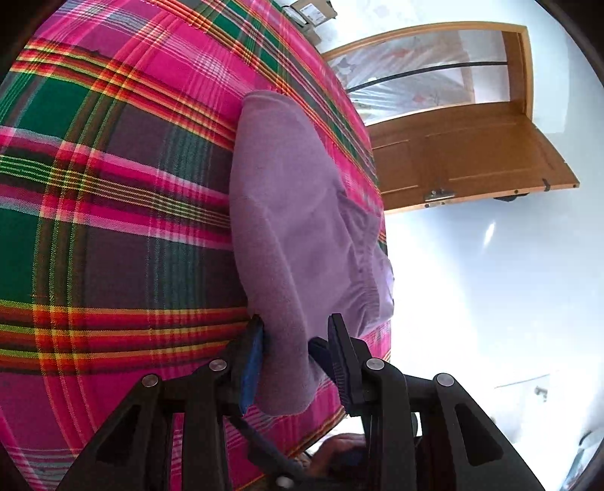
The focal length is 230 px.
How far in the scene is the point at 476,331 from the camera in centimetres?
105.7

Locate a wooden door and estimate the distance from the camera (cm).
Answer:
(471, 150), 106.3 cm

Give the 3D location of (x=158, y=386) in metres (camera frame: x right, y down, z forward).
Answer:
(-0.050, 0.044, 0.060)

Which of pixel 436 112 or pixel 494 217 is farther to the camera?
pixel 436 112

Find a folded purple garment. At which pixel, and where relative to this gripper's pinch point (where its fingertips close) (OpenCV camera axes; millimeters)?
(295,226), offset (-4, -61, 51)

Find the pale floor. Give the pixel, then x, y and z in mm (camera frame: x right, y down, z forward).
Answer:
[490, 302], at (1149, 257, 1032)

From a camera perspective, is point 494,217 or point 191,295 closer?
point 191,295

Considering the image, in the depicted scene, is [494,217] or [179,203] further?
[494,217]

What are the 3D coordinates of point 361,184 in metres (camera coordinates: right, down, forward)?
(0.124, -0.154, 0.446)

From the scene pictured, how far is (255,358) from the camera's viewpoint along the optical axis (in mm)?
96

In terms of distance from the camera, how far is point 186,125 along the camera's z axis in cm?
11.4

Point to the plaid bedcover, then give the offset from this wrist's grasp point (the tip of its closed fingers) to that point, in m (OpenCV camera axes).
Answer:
(113, 211), offset (-0.085, -0.057, -0.053)

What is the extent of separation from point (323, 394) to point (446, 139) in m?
1.708

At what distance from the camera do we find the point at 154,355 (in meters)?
0.087

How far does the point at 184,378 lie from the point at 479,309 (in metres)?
1.526

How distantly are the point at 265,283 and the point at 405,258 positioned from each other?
1.449 meters

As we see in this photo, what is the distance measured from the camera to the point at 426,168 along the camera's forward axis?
1210 mm

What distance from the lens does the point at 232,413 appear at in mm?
64

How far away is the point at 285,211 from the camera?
0.562 feet

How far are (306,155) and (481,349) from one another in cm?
151.6

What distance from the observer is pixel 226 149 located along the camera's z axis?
5.63 inches
